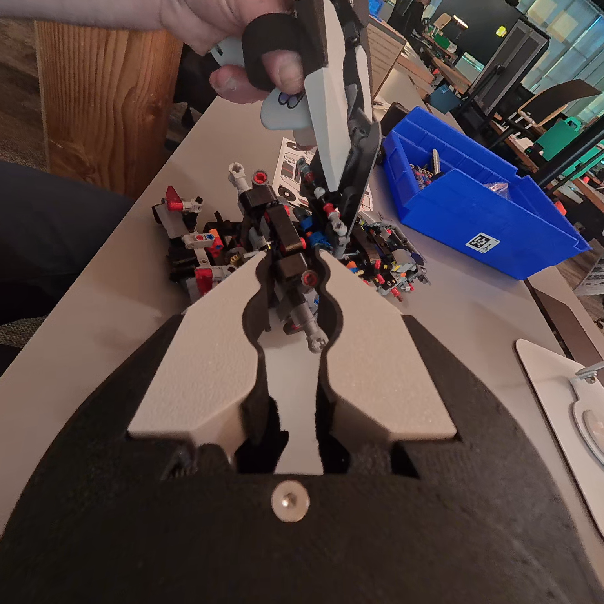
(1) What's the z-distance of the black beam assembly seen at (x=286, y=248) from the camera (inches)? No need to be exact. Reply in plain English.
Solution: From the lens, the black beam assembly seen at (x=286, y=248) is about 5 inches away.
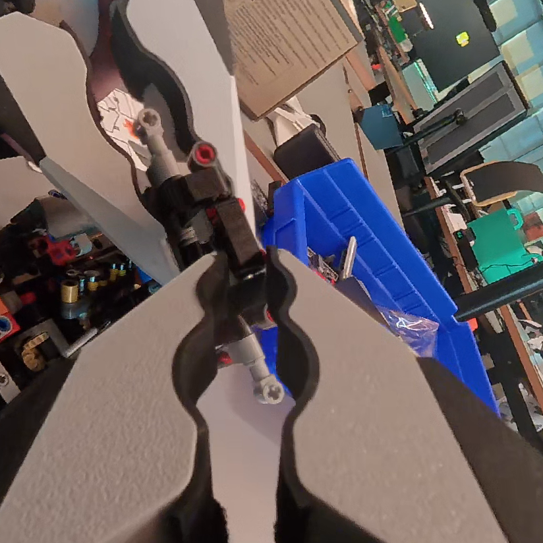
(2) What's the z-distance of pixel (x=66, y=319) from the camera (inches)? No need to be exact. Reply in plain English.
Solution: From the lens, pixel (x=66, y=319) is about 9 inches away.
